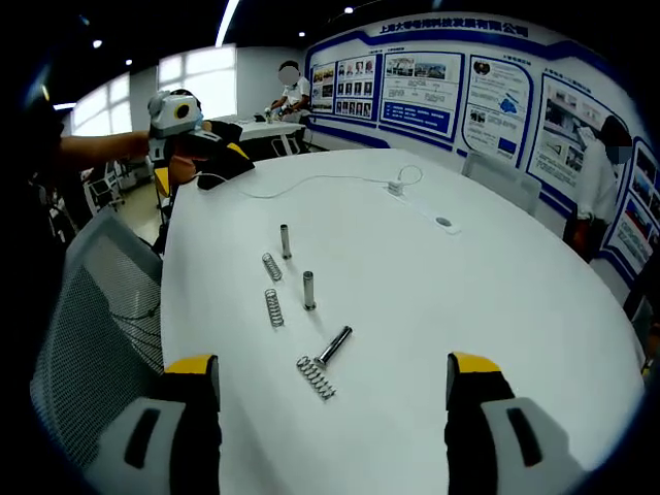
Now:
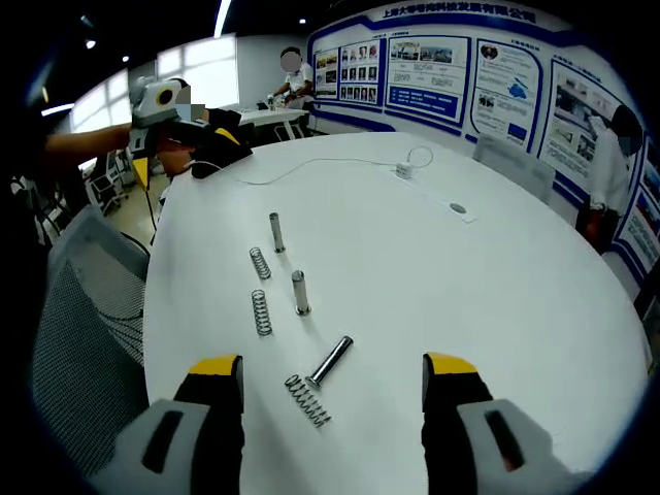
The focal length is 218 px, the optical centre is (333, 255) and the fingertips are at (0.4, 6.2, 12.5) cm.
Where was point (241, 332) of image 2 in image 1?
[256, 325]
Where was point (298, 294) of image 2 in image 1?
[307, 291]
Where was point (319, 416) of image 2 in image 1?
[325, 390]
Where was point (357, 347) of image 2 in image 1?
[355, 335]
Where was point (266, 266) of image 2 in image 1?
[278, 269]
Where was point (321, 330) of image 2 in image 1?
[325, 322]
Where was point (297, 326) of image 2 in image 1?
[305, 319]
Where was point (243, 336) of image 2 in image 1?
[258, 328]
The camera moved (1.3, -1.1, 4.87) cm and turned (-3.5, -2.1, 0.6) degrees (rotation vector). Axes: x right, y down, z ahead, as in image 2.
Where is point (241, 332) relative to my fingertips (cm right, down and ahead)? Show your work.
Match in image 1: (256, 325)
Lens distortion: too large to triangulate
Depth ≈ 20.6 cm
Right of the camera ≈ -9.7 cm
Down from the camera ≈ 8.1 cm
From the fingertips = (right, down, depth) - fingertips = (-9.7, 8.1, 20.6) - (0.4, 6.2, 12.5) = (-10.1, 1.9, 8.1) cm
Is that point where the fingertips would close? no
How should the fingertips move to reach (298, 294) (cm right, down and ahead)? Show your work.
Match in image 1: (307, 291)
Lens distortion: small
Corrected for the turn = (307, 291) rotated by (3.5, 2.1, -0.6) degrees = (316, 278)
Parallax in x = 316 - 298 = 18 px
Pixels from centre = 316 - 333 = -17 px
Depth = (focal length × move right - pixels from centre × move ahead) / parallax = (218 × 1.3 - (-17) × 4.87) / 18 = (283.4 - (-82.79)) / 18 = 366.19 / 18 = 20.3 cm
Right of the camera = (x - centre x) × depth / focal length = (298 - 333) × 20.3 / 218 = -3.3 cm
Down from the camera = (y - centre y) × depth / focal length = (294 - 255) × 20.3 / 218 = 3.6 cm
From the fingertips = (right, down, depth) - fingertips = (-3.3, 3.6, 20.3) - (0.4, 6.2, 12.5) = (-3.7, -2.6, 7.8) cm
Is that point where the fingertips would close? no
